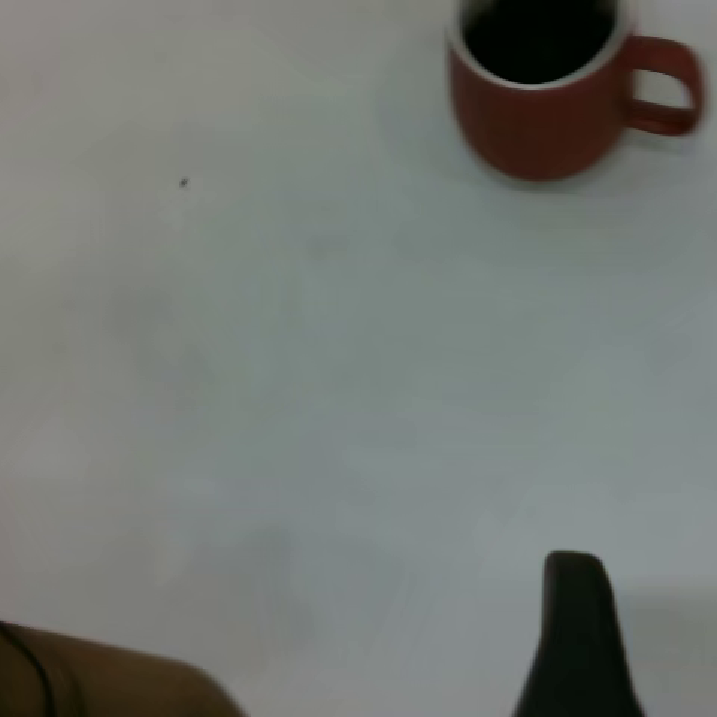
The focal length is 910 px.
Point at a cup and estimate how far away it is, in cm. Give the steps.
Pixel: (547, 130)
Endpoints: (450, 90), (704, 90)
Size in the image = 704 - 450 = 254 px
Actual size: about 12.1 cm
Distance from the camera = focal length * actual size / size in the image = 910 * 12.1 / 254 = 43.4 cm
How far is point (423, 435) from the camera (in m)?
0.446
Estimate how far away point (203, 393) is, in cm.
46.5
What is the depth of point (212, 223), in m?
0.490
